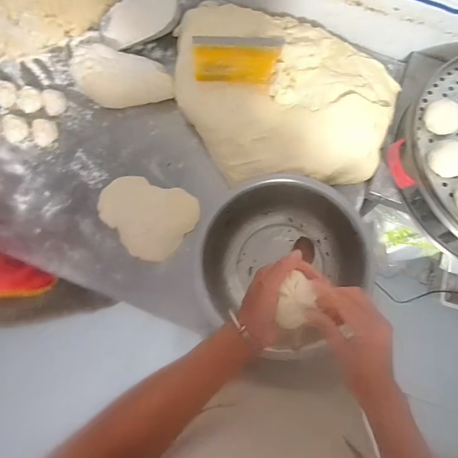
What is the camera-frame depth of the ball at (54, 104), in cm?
71.9
